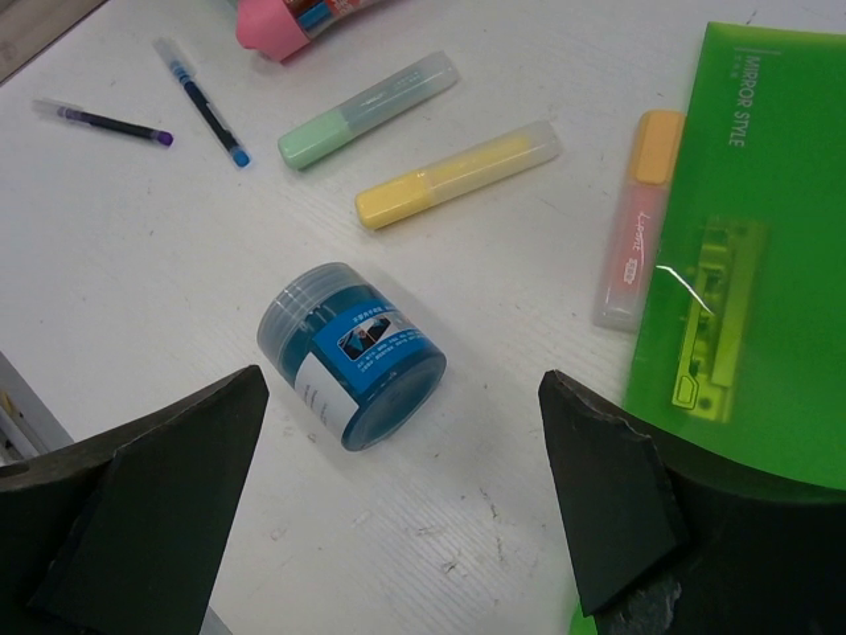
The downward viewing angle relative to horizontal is 69 deg.
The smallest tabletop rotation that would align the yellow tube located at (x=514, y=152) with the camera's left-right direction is 19 deg.
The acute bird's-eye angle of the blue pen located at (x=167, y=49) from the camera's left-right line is 53 deg.
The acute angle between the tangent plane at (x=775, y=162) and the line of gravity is 86 deg.
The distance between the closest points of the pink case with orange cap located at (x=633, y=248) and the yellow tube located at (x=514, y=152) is 3.8 cm.
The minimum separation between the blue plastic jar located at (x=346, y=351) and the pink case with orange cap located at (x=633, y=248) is 7.6 cm.
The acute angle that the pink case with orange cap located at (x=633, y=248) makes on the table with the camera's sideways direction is 73 deg.
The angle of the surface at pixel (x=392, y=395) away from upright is 2 deg.
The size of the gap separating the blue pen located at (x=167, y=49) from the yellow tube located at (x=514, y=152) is 9.8 cm.
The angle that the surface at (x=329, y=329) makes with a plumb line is 81 deg.
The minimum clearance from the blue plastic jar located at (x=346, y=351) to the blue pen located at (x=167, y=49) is 13.5 cm.
